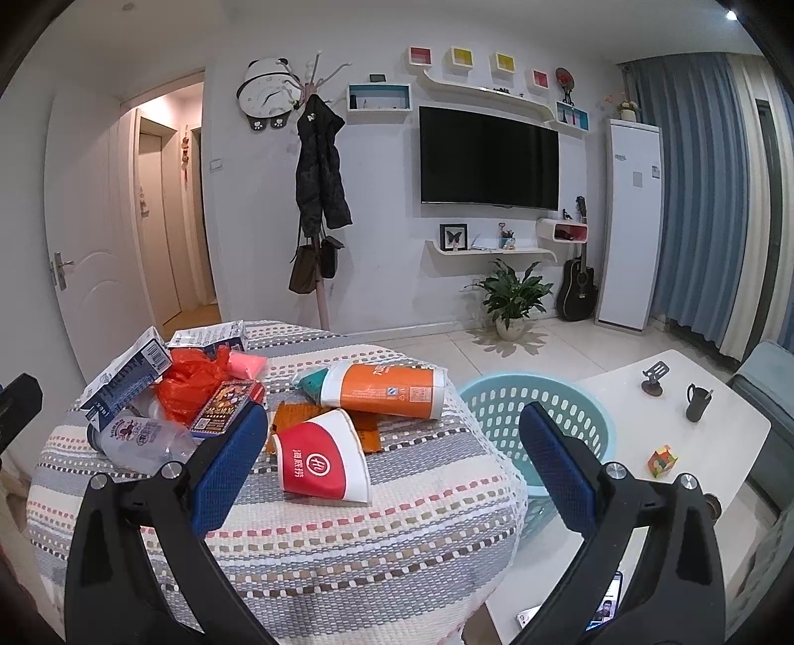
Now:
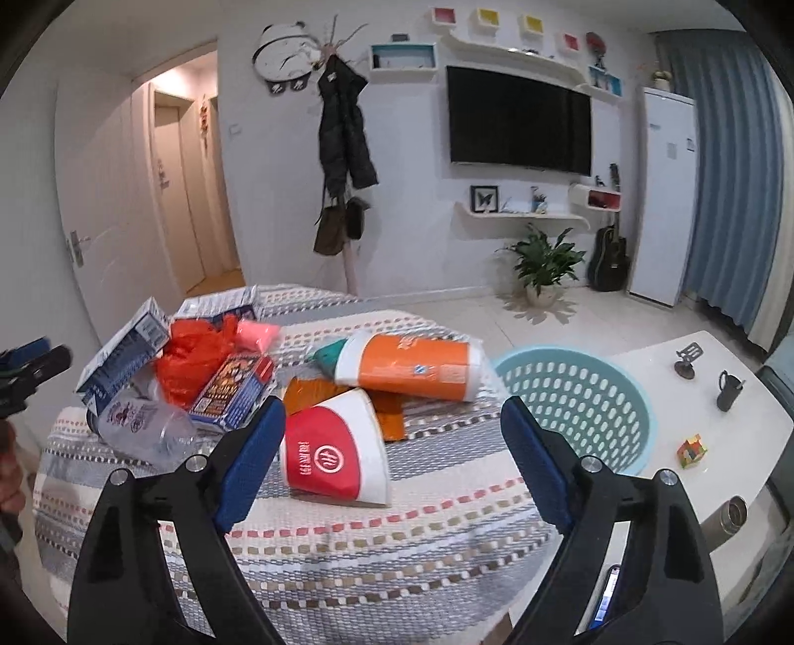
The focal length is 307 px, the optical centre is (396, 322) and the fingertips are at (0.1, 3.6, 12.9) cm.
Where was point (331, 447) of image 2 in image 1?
[319, 455]
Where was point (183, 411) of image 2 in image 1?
[185, 428]
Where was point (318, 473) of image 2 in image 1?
[310, 476]
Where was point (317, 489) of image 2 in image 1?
[308, 491]
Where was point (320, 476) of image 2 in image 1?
[311, 479]
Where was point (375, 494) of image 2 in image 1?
[358, 494]
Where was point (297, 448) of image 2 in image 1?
[291, 455]
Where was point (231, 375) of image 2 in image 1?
[227, 399]
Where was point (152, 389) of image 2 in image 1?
[153, 409]
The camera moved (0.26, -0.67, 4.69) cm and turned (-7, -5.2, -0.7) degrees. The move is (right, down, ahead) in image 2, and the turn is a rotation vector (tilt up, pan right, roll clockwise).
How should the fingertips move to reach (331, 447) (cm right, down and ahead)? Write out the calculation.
In image 1: (319, 455)
Lens distortion: too large to triangulate
Depth by eye ≈ 18.2 cm
Right of the camera ≈ -4.2 cm
Down from the camera ≈ 8.0 cm
Offset = (right, down, depth) - fingertips = (-4.2, 8.0, 18.2) - (0.1, 3.6, 12.9) = (-4.3, 4.4, 5.3) cm
Between the fingers? no
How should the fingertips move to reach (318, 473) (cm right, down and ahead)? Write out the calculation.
In image 1: (310, 476)
Lens distortion: too large to triangulate
Depth by eye ≈ 17.0 cm
Right of the camera ≈ -4.9 cm
Down from the camera ≈ 9.4 cm
Offset = (right, down, depth) - fingertips = (-4.9, 9.4, 17.0) - (0.1, 3.6, 12.9) = (-5.0, 5.8, 4.1) cm
Between the fingers? no
